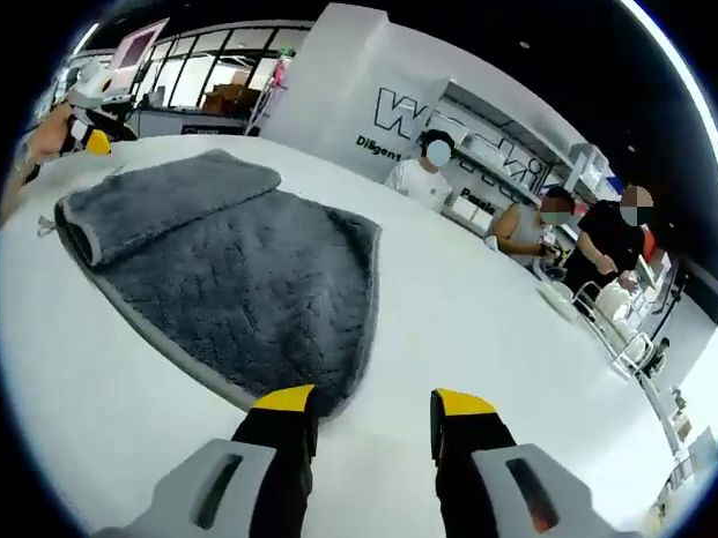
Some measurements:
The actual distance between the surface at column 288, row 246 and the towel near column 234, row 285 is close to 3.4 in.
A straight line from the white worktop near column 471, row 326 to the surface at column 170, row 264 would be 12.4 in long.
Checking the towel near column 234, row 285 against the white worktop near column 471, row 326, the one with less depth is the towel.
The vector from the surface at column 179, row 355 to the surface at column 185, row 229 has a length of 5.4 in.
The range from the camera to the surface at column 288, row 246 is 9.4 in.
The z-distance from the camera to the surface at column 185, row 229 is 7.4 in.
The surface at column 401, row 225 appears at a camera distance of 21.0 in.
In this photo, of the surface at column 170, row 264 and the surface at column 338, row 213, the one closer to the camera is the surface at column 170, row 264.
